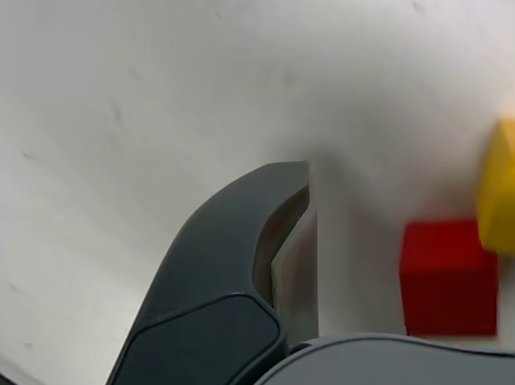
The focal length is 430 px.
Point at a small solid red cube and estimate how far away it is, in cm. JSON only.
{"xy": [449, 280], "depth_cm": 17.0}
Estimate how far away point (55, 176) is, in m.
0.248
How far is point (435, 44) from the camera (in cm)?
16.3
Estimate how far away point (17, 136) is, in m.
0.240
